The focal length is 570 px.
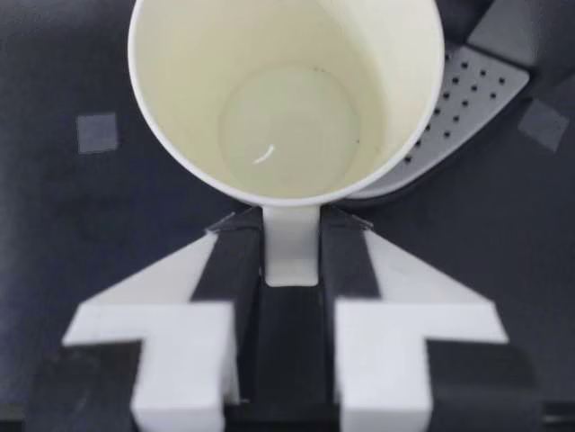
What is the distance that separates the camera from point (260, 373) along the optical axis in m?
0.269

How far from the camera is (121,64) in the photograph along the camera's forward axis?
29.2cm

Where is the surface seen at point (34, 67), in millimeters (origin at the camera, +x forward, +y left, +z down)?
(289, 127, -79)

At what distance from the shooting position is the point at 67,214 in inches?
10.90

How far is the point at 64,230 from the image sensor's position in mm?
275

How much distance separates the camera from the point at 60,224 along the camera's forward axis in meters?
0.276

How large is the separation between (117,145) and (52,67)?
5.4 cm

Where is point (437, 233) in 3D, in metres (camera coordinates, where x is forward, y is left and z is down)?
(0.284, -0.075, 0.005)

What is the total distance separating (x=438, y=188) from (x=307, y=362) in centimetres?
10.8

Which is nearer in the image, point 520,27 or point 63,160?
point 520,27

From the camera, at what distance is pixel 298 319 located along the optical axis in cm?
27.4

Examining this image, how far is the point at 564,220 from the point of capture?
288mm

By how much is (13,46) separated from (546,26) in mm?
252

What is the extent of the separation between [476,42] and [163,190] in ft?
0.533

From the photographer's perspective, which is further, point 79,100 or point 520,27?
point 79,100

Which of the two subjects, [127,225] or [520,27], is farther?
[127,225]

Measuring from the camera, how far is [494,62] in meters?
0.265

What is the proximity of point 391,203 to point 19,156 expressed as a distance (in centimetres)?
18.5

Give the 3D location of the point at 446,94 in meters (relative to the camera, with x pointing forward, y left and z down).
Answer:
(0.264, -0.075, -0.060)

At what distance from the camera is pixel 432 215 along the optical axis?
0.936 ft

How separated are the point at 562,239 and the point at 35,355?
26.1 centimetres
